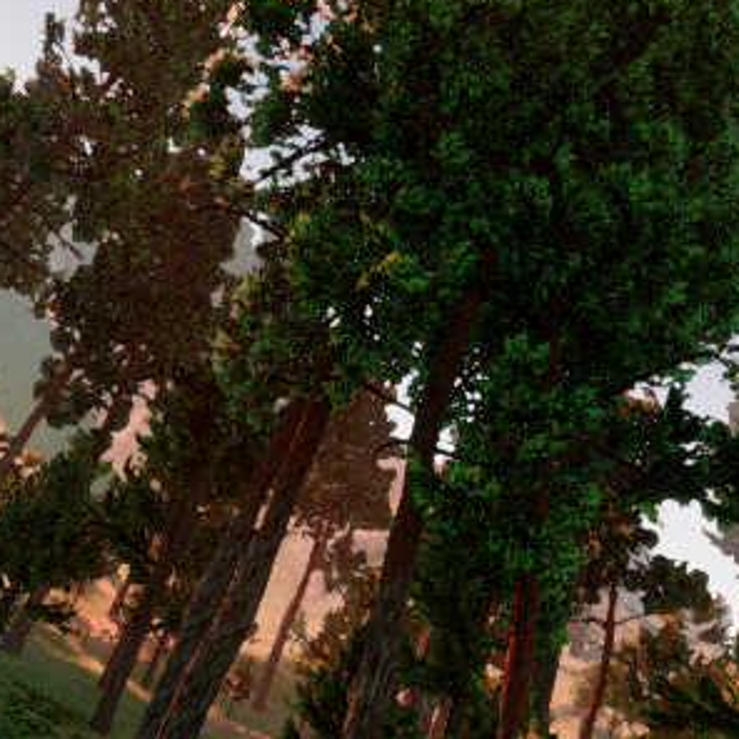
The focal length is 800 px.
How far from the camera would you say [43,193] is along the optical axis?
194ft

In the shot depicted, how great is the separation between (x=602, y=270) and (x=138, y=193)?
32.2 m

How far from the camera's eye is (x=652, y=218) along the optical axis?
50.4ft

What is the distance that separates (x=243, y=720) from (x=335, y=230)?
135ft

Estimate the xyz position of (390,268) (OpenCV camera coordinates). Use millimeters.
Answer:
(300, -1782, 13598)

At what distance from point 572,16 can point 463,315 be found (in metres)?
6.88

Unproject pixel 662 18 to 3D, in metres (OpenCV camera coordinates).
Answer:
(6.30, -7.71, 17.43)

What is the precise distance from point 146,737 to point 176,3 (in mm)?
38141

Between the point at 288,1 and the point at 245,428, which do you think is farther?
the point at 245,428

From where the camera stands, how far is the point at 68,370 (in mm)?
51672

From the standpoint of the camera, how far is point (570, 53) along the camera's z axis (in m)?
17.4

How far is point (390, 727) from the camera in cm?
1817

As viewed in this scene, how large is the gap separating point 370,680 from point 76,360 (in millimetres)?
36883

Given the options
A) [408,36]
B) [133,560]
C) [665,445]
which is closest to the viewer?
[408,36]

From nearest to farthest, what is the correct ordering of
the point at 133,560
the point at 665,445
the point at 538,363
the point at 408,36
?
the point at 538,363
the point at 408,36
the point at 665,445
the point at 133,560

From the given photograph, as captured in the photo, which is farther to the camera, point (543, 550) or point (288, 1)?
point (288, 1)

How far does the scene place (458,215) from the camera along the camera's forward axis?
16165 millimetres

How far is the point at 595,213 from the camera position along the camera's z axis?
1482 centimetres

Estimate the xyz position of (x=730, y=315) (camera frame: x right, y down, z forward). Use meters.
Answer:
(7.24, -1.25, 17.39)

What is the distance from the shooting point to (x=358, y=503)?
58868 mm

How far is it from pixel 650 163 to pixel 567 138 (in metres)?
1.86

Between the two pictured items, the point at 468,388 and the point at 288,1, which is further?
the point at 468,388

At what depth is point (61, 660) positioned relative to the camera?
145 ft
